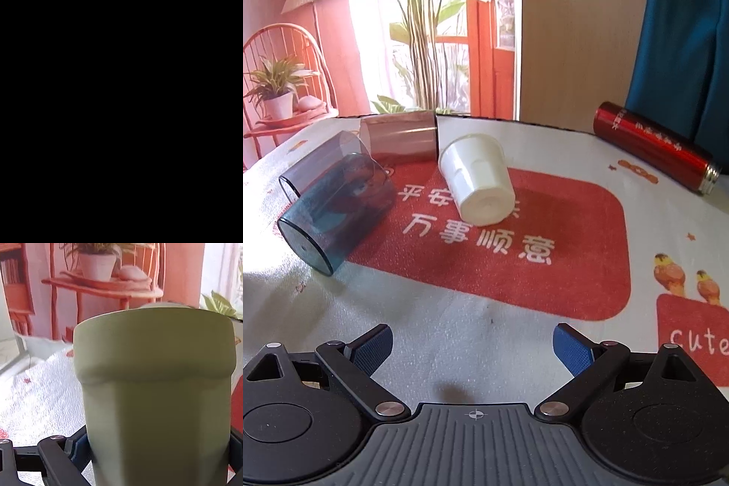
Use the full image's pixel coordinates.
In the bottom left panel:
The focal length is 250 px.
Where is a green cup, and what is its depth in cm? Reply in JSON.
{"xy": [155, 400], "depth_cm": 9.1}
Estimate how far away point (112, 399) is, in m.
0.09
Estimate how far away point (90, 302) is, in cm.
80.3
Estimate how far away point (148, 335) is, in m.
0.09
